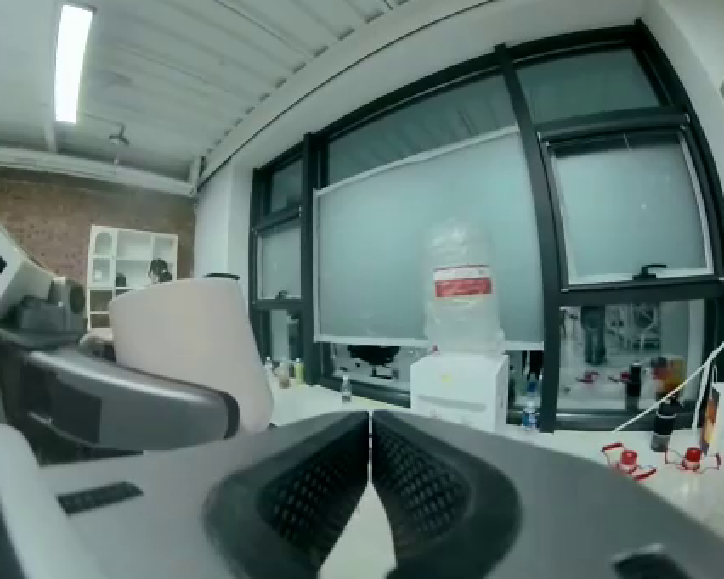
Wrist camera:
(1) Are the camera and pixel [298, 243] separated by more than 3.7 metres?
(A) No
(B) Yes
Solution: A
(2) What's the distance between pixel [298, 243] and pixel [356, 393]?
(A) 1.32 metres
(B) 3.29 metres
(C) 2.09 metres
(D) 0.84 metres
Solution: A
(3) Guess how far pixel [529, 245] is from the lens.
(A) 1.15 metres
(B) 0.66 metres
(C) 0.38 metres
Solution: A
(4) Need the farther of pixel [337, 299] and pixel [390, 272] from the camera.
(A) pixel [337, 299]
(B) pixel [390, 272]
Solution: A
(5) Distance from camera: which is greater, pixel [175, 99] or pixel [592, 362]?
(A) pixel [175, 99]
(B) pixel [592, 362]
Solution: A
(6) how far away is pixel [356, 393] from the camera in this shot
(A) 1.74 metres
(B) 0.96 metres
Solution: A
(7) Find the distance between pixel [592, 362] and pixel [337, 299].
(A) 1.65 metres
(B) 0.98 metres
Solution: A
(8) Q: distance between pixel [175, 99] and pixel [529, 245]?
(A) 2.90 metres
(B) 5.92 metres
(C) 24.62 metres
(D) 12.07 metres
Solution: A
